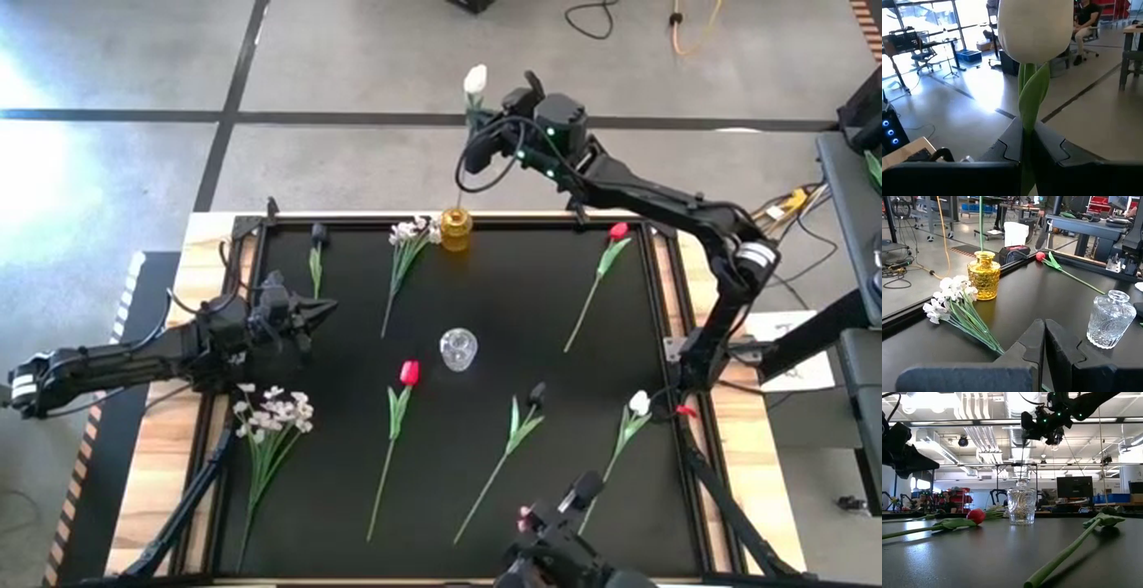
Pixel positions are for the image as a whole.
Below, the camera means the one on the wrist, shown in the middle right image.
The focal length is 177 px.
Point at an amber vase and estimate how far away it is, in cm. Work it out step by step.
Location: (983, 275)
Opposite edges: (983, 251), (983, 300)
Span in pixels = 300 - 251 = 49 px
Real span: about 10.9 cm
Depth = focal length * real span / span in pixels = 177 * 10.9 / 49 = 39.4 cm
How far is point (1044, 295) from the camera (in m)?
0.47
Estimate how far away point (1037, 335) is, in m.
0.08
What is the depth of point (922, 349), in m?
0.26
